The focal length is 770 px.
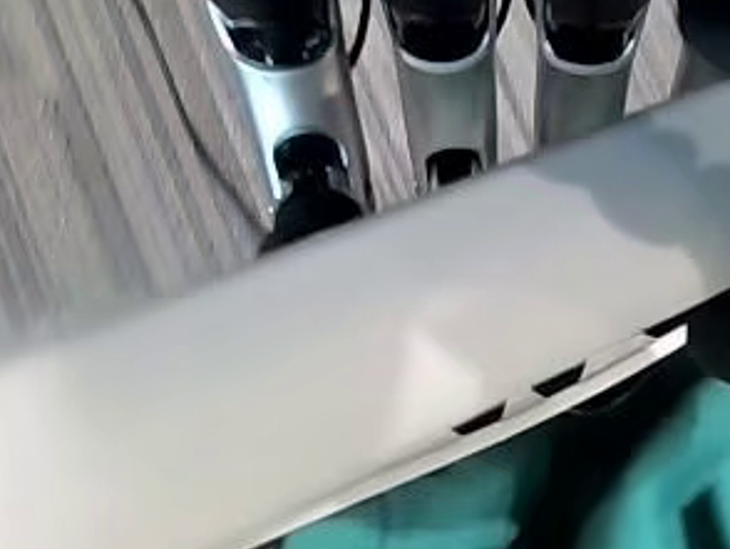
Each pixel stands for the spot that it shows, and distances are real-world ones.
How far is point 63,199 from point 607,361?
68.5 cm

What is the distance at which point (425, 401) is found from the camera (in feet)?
0.295

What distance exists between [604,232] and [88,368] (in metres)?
0.058

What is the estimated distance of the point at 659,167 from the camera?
9.1 cm

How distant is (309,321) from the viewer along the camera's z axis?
0.284 ft

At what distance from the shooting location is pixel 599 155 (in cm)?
9.1

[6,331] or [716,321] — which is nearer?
[716,321]

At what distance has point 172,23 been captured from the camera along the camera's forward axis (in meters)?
0.801

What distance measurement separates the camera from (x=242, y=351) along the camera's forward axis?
86mm

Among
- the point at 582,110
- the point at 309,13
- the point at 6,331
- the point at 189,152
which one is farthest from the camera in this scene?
the point at 189,152

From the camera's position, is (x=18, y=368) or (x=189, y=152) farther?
(x=189, y=152)

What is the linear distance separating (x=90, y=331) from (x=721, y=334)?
80 mm

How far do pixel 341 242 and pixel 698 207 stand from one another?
0.044m

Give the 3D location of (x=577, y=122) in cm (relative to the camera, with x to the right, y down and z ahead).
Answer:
(3.9, -2.8, 14.0)

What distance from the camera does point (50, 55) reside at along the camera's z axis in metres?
0.761

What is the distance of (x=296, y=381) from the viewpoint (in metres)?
0.087

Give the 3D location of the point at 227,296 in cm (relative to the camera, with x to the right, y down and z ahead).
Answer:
(-1.4, 0.3, 8.7)

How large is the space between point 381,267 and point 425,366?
0.012m

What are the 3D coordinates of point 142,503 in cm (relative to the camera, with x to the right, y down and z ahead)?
(-2.2, 2.4, 8.6)

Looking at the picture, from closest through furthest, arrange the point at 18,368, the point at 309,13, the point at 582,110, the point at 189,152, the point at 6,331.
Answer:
the point at 18,368
the point at 309,13
the point at 582,110
the point at 6,331
the point at 189,152

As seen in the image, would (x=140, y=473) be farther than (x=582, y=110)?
No

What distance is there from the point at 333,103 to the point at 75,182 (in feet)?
2.111

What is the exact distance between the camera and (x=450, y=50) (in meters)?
0.124
